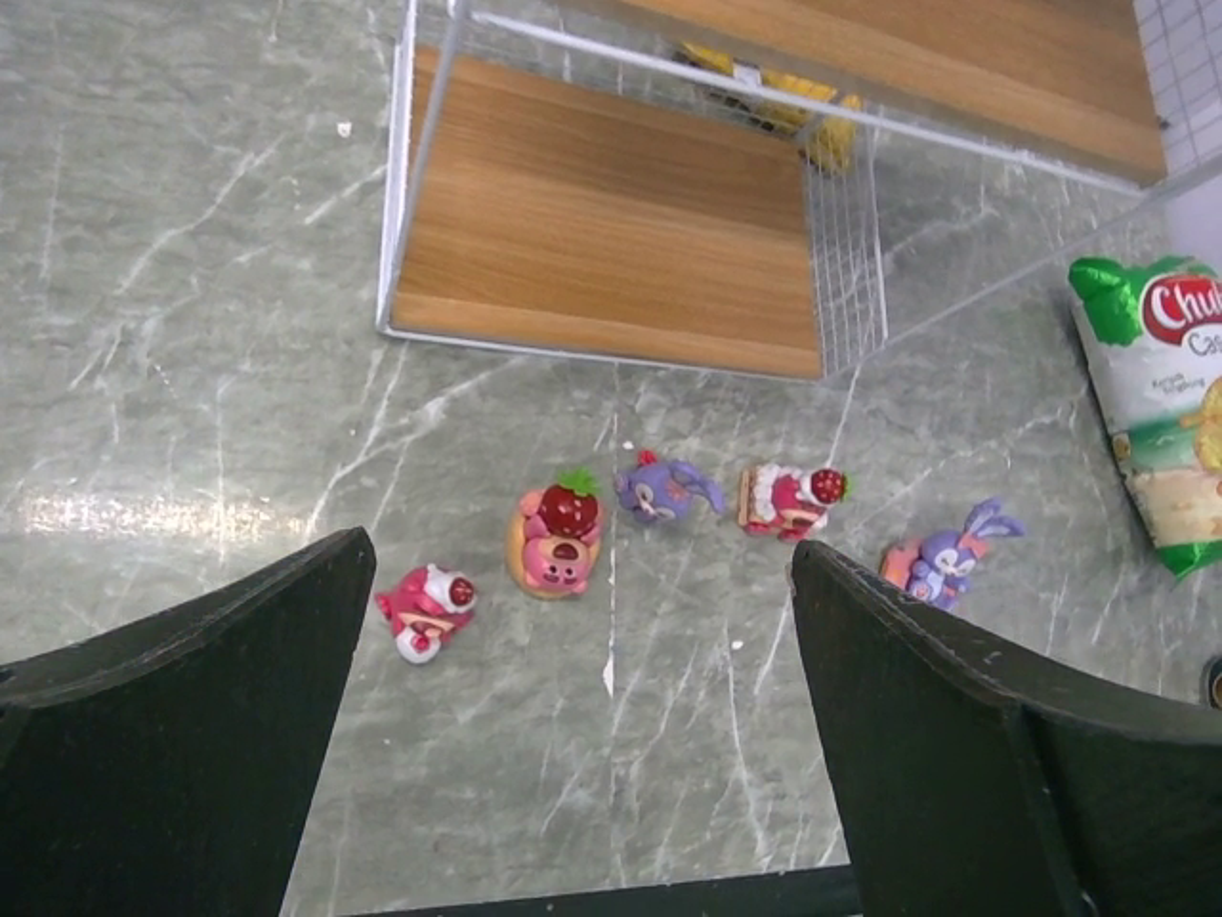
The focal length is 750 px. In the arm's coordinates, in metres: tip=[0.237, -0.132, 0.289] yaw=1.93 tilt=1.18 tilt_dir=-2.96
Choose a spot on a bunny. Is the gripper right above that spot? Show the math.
Bunny: pixel (951, 553)
Spot straight below the gripper: (403, 616)
Gap right in the picture ≈ 0.344 m
Gap up in the picture ≈ 0.052 m
Picture right, in the arm's axes = (cos(yaw), sin(yaw)) = (cos(1.93), sin(1.93)) = (-0.352, 0.936)
Picture up, in the arm's axes = (-sin(yaw), cos(yaw)) = (-0.936, -0.352)
Move = gap right * picture right + gap up * picture up = 0.344 * (-0.352, 0.936) + 0.052 * (-0.936, -0.352) = (-0.170, 0.304) m
Goal = tip + move = (0.237, -0.132) + (-0.170, 0.304) = (0.067, 0.172) m
Distance to move = sqrt((-0.170)^2 + 0.304^2) = 0.348 m
Lined up (within 0.02 m)? 0.348 >= 0.02, so no
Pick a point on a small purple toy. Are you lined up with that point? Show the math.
Small purple toy: pixel (655, 491)
Spot straight below the gripper: (403, 616)
Gap right in the picture ≈ 0.130 m
Gap up in the picture ≈ 0.073 m
Picture right, in the arm's axes = (cos(yaw), sin(yaw)) = (cos(1.93), sin(1.93)) = (-0.352, 0.936)
Picture up, in the arm's axes = (-sin(yaw), cos(yaw)) = (-0.936, -0.352)
Move = gap right * picture right + gap up * picture up = 0.130 * (-0.352, 0.936) + 0.073 * (-0.936, -0.352) = (-0.114, 0.096) m
Goal = tip + move = (0.237, -0.132) + (-0.114, 0.096) = (0.123, -0.036) m
Distance to move = sqrt((-0.114)^2 + 0.096^2) = 0.149 m
Lined up (within 0.02 m)? 0.149 >= 0.02, so no
